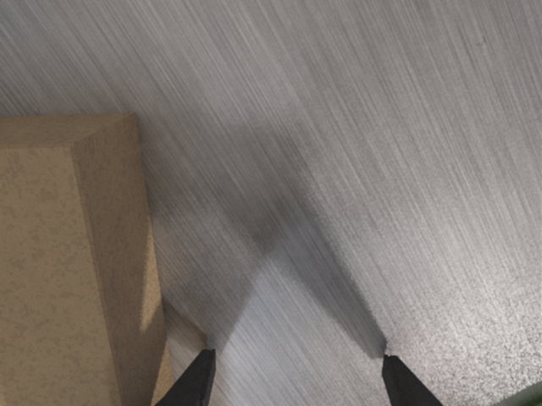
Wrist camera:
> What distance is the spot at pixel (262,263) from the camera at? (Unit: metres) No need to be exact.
0.16 m
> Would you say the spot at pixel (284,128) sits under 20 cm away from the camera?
yes
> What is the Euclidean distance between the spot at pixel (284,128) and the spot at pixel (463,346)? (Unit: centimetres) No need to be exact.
11 cm
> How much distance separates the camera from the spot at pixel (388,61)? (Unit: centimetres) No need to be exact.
13 cm
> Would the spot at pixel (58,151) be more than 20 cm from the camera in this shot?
no
